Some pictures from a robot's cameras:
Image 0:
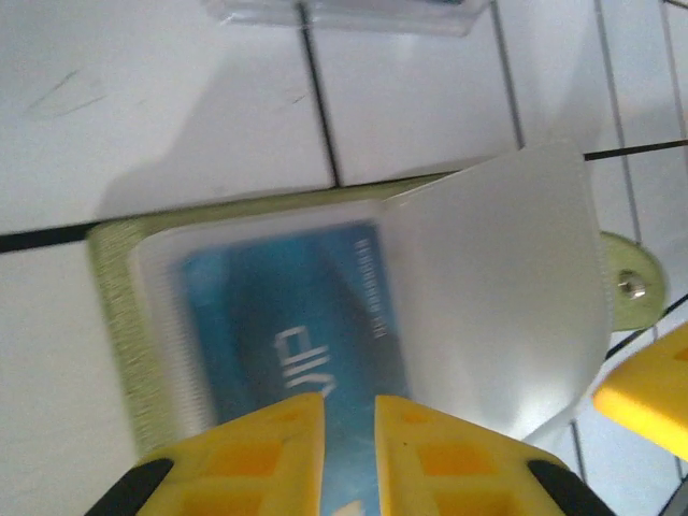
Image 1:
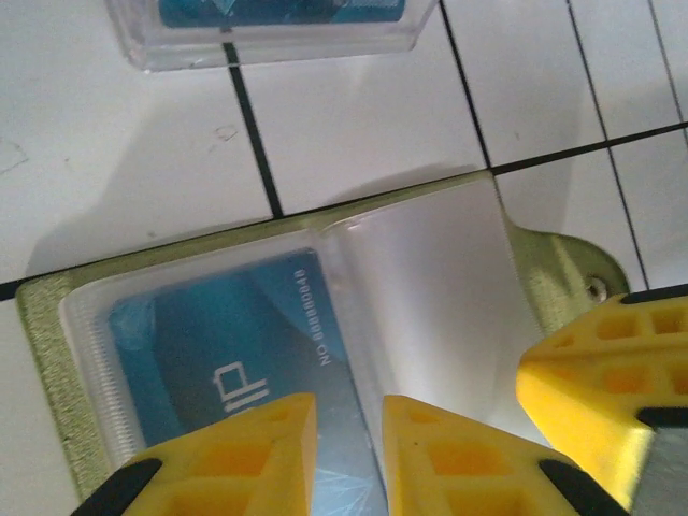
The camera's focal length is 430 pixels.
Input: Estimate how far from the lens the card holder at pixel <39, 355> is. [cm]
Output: 9.7
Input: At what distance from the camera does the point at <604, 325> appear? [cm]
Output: 12.2
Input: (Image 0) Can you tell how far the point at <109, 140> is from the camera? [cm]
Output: 9.5
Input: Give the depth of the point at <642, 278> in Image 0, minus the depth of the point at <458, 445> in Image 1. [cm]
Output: 8.4
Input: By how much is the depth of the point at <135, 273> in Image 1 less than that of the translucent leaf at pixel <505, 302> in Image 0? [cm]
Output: 4.3
